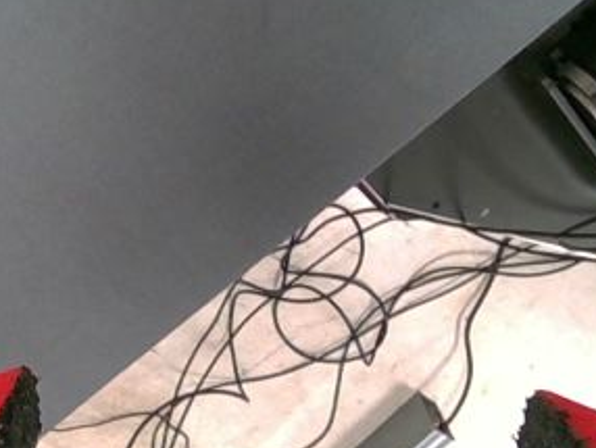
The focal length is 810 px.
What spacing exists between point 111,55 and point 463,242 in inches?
46.45

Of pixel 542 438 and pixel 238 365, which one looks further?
pixel 238 365

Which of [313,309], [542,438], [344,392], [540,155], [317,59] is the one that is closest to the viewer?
[542,438]

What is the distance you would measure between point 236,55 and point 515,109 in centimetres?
73.4

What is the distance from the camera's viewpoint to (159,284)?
0.851 feet

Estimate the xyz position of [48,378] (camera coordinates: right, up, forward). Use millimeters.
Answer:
(-85, -52, 268)

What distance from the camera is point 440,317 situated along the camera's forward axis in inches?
56.00

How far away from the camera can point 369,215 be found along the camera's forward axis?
1.29 m

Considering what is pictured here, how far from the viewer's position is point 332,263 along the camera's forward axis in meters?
1.32

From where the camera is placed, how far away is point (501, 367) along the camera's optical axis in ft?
4.93

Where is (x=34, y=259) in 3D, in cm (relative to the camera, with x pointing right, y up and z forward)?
(-8.2, -1.1, 24.7)

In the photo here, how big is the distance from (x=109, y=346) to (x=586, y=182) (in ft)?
2.59

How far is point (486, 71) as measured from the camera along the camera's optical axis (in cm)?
24.7

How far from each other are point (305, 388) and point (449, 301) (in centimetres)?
29.0

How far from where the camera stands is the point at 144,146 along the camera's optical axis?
9.32 inches

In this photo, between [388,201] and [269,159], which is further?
[388,201]

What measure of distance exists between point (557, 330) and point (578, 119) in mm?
674

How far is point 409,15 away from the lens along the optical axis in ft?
0.77

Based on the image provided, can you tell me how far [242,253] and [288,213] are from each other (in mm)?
20

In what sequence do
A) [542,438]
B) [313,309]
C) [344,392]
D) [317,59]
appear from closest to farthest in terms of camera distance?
[542,438] < [317,59] < [313,309] < [344,392]

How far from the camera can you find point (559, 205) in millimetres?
971

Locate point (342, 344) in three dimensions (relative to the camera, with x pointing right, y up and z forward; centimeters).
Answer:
(7.3, -20.6, 140.6)
